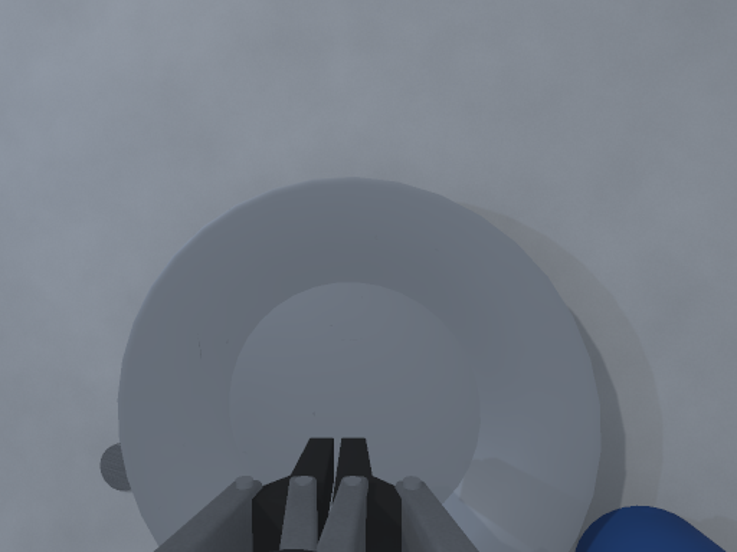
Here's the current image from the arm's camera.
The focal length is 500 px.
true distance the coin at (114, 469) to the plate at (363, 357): 5 in
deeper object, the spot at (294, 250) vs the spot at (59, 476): the spot at (59, 476)
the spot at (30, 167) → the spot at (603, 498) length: 11 in
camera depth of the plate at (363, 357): 8 in
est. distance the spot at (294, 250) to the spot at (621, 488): 6 in
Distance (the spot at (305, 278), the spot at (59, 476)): 6 in
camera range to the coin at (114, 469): 9 in
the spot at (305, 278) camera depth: 8 in
